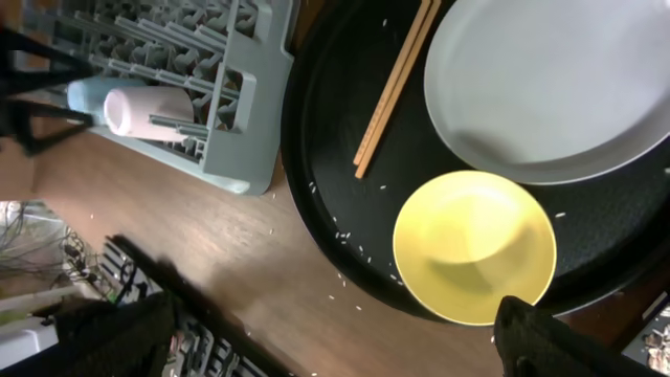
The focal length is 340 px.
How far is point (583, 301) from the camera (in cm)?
25.6
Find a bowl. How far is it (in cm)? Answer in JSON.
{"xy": [475, 246], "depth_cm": 30.5}
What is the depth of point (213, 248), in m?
0.478
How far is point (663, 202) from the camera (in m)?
0.247
